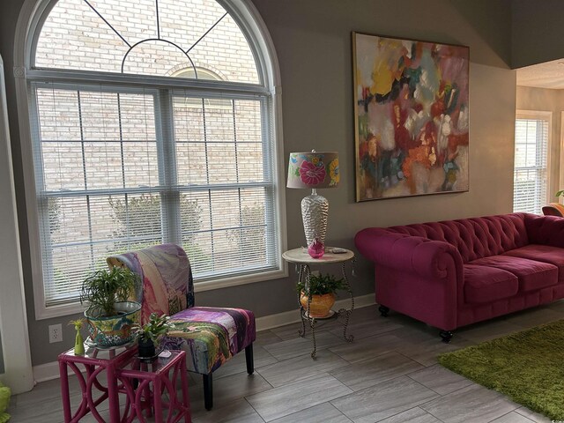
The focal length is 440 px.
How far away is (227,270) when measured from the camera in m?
3.51

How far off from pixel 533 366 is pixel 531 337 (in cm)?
52

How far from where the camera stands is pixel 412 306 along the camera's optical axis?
11.3ft

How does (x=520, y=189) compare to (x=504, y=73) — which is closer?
(x=504, y=73)

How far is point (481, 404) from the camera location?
2402mm

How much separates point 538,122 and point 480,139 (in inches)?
82.6

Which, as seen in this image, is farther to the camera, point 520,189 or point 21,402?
point 520,189

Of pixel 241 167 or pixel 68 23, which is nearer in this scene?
pixel 68 23

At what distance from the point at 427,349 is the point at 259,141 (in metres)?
2.04

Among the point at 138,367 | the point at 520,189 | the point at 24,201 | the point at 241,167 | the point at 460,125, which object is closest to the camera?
the point at 138,367

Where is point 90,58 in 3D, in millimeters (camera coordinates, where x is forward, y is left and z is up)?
(2959, 1300, 1037)

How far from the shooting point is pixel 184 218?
3.31 meters

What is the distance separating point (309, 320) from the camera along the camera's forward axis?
125 inches

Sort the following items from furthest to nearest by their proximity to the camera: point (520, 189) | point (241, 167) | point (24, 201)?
point (520, 189)
point (241, 167)
point (24, 201)

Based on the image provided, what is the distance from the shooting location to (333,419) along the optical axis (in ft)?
7.52

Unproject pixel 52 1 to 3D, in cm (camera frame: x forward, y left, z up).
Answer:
(283, 149, 136)

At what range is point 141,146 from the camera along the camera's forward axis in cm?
313

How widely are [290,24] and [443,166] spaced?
209cm

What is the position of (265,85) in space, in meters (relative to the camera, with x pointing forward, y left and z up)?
(3.54, 0.13, 1.03)

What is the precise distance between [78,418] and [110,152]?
169 cm

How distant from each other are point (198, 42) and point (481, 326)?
3.16 meters

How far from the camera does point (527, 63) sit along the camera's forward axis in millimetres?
4730

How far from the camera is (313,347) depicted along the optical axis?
3188 millimetres
